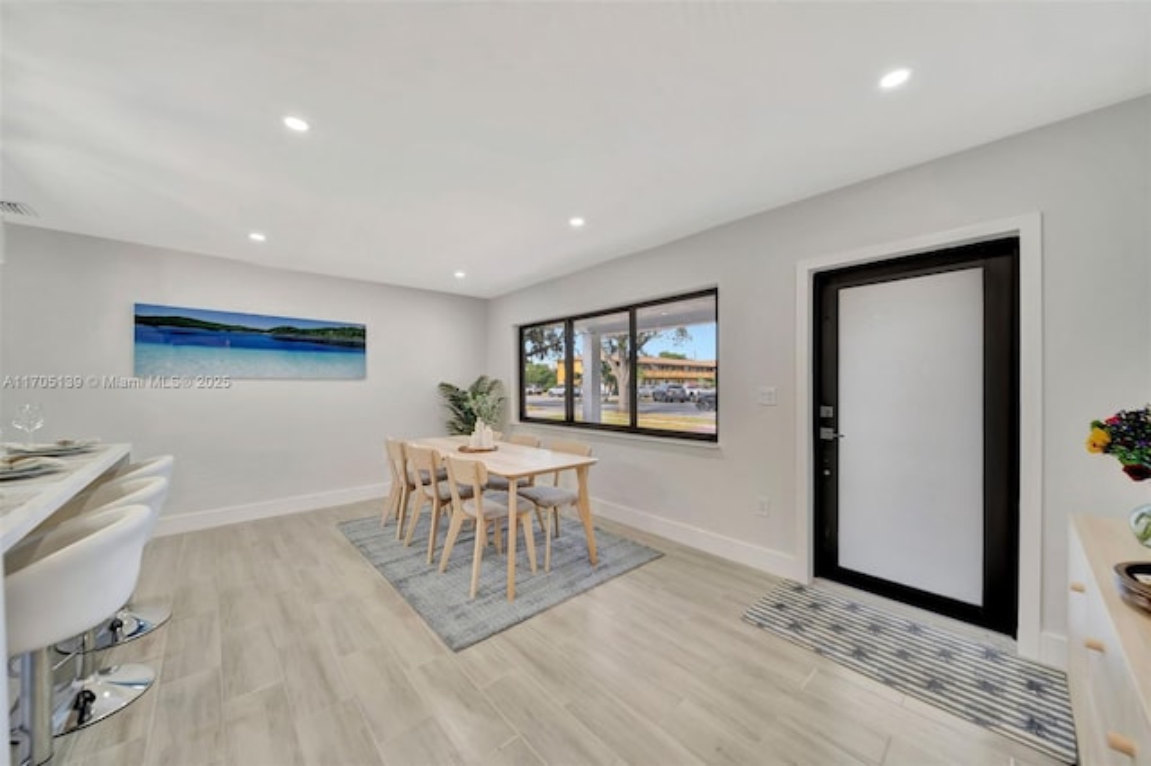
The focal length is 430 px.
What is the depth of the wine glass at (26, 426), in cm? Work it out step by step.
Edges: (38, 407), (19, 441)
Physical size ≈ 21.0 cm
Apparent size = √((38 - 19)² + (441 - 407)²) = 39 px
Depth = focal length × physical size / apparent size = 430 × 21.0 / 39 = 231.5 cm
